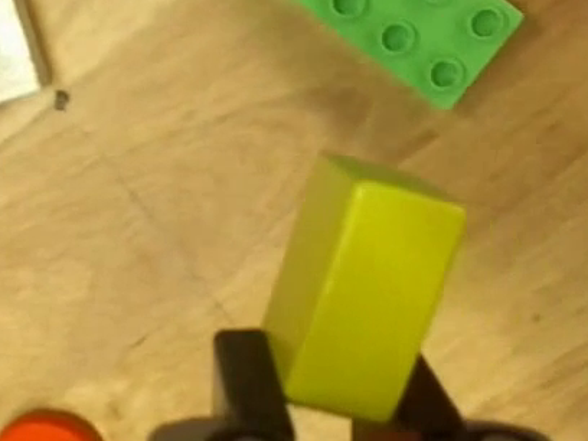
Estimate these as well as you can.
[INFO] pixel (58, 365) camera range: 0.335 meters
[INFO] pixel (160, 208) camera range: 0.322 meters
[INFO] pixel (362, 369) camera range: 0.154 meters
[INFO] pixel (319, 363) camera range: 0.153 meters
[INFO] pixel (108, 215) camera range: 0.322 meters
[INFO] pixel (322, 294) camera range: 0.151 meters
